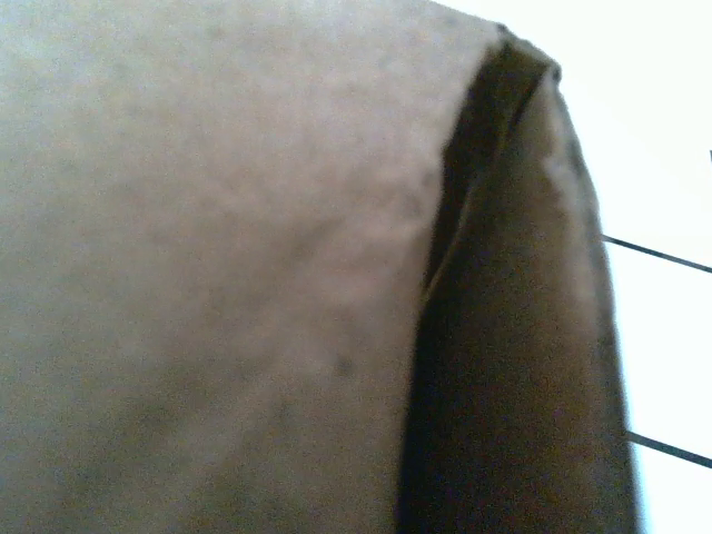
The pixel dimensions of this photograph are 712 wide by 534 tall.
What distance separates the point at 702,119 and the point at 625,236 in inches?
5.00

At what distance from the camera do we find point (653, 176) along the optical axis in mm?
254

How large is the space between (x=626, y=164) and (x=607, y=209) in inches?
1.67

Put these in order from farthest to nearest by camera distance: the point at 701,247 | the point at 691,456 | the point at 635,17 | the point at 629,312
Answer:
the point at 635,17, the point at 701,247, the point at 629,312, the point at 691,456

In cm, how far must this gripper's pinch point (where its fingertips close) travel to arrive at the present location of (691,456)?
16.1

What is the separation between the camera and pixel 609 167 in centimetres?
25.4

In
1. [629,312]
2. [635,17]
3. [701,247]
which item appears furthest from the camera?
[635,17]

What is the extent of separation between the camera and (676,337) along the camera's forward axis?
202 mm

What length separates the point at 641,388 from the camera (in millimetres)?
187

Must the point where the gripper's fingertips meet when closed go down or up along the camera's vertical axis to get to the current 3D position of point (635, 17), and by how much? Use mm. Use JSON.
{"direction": "up", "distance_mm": 190}

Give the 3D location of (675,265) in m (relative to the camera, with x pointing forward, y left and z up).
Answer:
(0.223, -0.164, 0.003)

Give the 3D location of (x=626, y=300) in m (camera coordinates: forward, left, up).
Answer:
(0.210, -0.130, -0.014)

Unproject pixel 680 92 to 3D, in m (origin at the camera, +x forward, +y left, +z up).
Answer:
(0.280, -0.209, 0.115)

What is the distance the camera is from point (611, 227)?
0.760 ft

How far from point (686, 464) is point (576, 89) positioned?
0.752 ft

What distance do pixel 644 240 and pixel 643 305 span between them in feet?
0.134

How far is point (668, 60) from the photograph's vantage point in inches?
10.77

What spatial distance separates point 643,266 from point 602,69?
14.4 cm

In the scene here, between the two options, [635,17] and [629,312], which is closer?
[629,312]

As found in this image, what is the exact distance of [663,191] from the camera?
249mm

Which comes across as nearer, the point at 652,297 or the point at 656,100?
the point at 652,297

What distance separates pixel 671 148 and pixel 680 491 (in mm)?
201

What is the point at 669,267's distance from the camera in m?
0.222

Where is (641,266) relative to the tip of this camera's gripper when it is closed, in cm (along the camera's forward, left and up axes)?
(12.8, -14.3, 3.7)

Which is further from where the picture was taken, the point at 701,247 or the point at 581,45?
the point at 581,45

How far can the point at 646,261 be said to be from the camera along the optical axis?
0.729 feet
